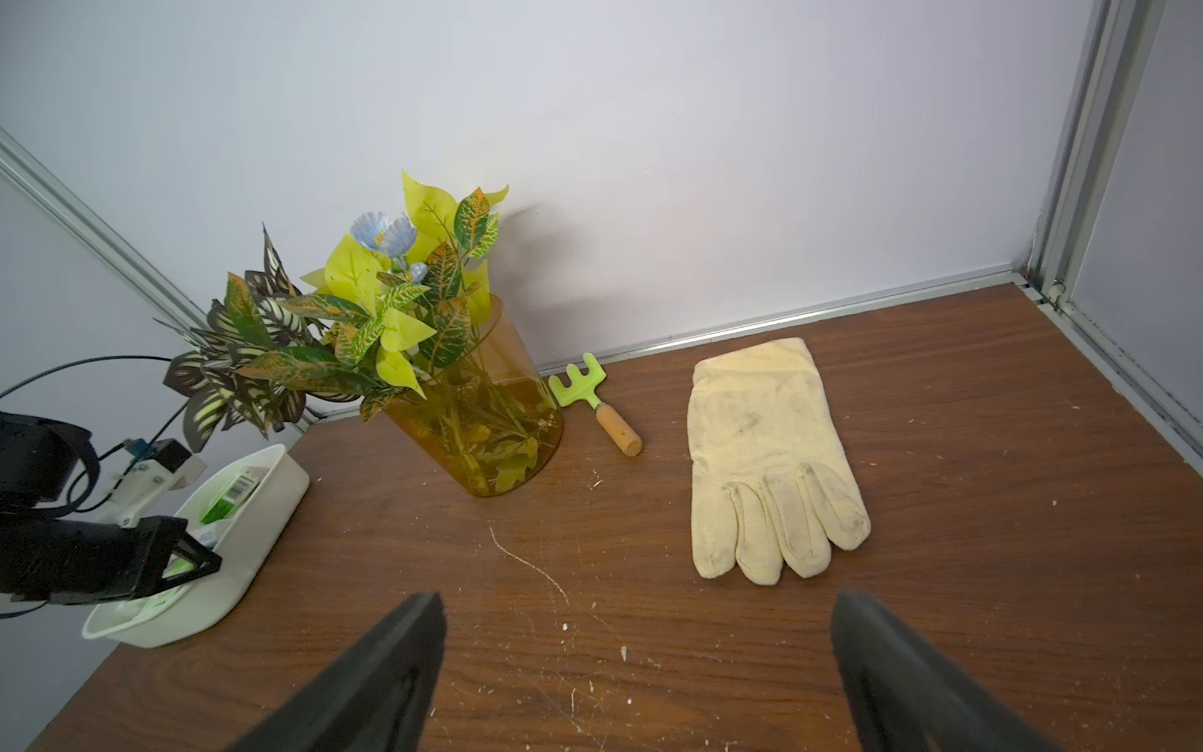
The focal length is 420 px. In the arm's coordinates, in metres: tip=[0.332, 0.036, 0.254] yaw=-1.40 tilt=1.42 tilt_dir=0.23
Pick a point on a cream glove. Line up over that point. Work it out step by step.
Cream glove: pixel (769, 455)
Where the gripper would land: below the picture
Offset right in the picture ≈ 0.055 m
Offset up in the picture ≈ 0.226 m
Picture right, in the arm's axes = (cos(yaw), sin(yaw)) = (cos(-1.40), sin(-1.40)) = (0.170, -0.985)
Picture up, in the arm's axes = (-sin(yaw), cos(yaw)) = (0.985, 0.170)
Move = offset right * picture right + offset up * picture up = 0.055 * (0.170, -0.985) + 0.226 * (0.985, 0.170) = (0.232, -0.016) m
Target = tip + move = (0.332, 0.036) + (0.232, -0.016) = (0.564, 0.020) m
Distance to move = sqrt(0.232^2 + (-0.016)^2) = 0.233 m
Lined up to begin with (within 0.02 m)? 0.233 >= 0.02, so no
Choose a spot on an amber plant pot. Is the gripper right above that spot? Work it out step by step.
Amber plant pot: pixel (480, 442)
Where the gripper would land: below the picture
Offset right in the picture ≈ -0.222 m
Offset up in the picture ≈ 0.281 m
Picture right, in the arm's axes = (cos(yaw), sin(yaw)) = (cos(-1.40), sin(-1.40)) = (0.170, -0.985)
Picture up, in the arm's axes = (-sin(yaw), cos(yaw)) = (0.985, 0.170)
Move = offset right * picture right + offset up * picture up = -0.222 * (0.170, -0.985) + 0.281 * (0.985, 0.170) = (0.239, 0.266) m
Target = tip + move = (0.332, 0.036) + (0.239, 0.266) = (0.571, 0.302) m
Distance to move = sqrt(0.239^2 + 0.266^2) = 0.358 m
Lined up (within 0.02 m)? 0.358 >= 0.02, so no
